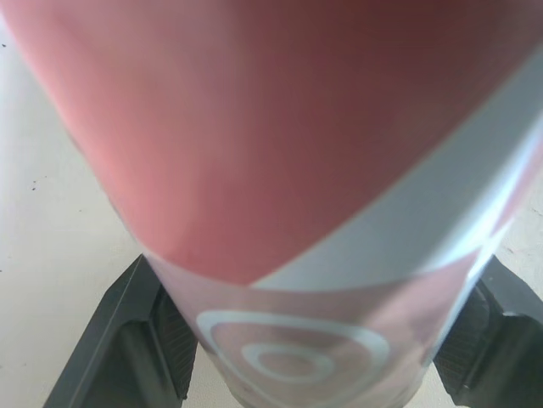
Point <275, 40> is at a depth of four centimetres.
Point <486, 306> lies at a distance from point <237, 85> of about six centimetres.
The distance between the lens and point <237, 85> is four centimetres.
